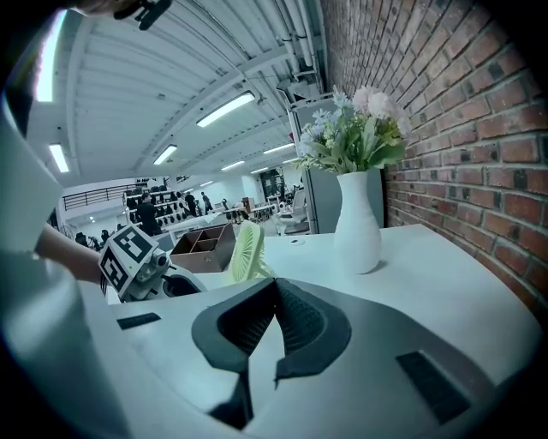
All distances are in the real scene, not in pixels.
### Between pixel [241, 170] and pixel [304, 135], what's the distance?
4.42 m.

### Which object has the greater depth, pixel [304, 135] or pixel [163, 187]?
Pixel [163, 187].

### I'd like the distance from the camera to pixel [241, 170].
4.24 m.

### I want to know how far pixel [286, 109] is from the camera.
2.58 m.

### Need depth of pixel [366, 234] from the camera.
0.21 m.

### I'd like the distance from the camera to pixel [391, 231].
0.36 m.

